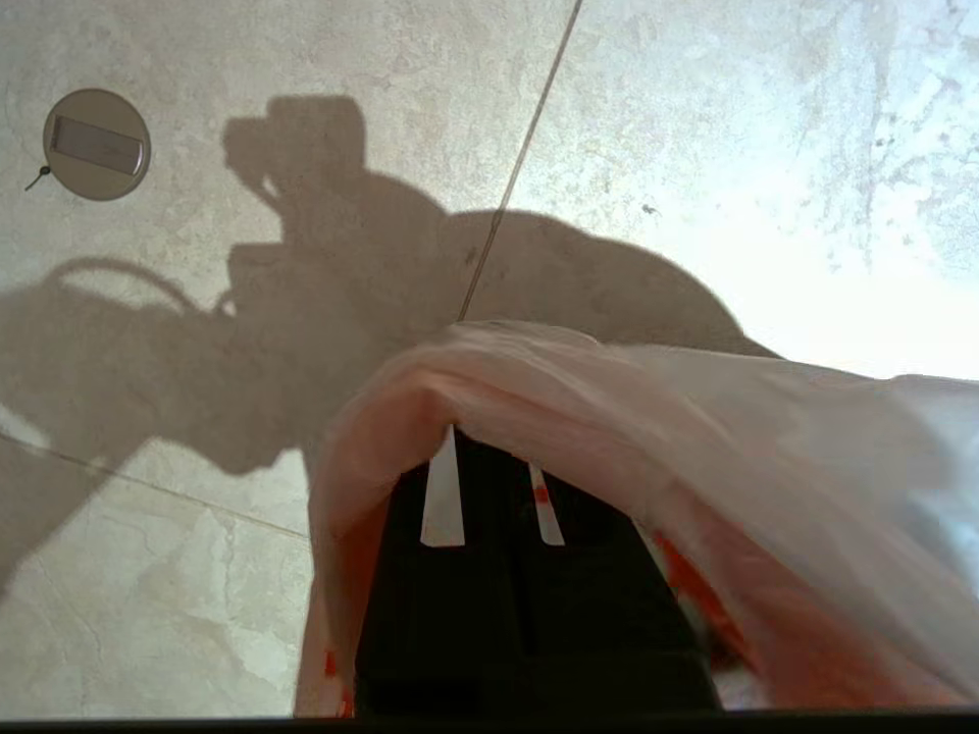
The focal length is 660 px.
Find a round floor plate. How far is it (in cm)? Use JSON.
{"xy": [97, 136], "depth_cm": 37.1}
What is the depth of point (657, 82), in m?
0.36
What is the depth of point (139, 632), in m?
0.43
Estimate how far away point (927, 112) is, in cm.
35.4
